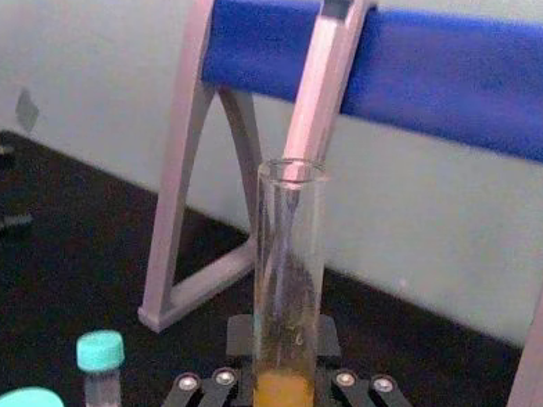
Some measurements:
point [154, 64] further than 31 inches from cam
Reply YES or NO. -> NO
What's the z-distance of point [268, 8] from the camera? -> 14.4 inches
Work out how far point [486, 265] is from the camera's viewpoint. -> 18.0 inches
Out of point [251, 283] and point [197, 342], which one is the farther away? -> Point [251, 283]
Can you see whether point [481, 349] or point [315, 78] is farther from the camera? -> Point [481, 349]
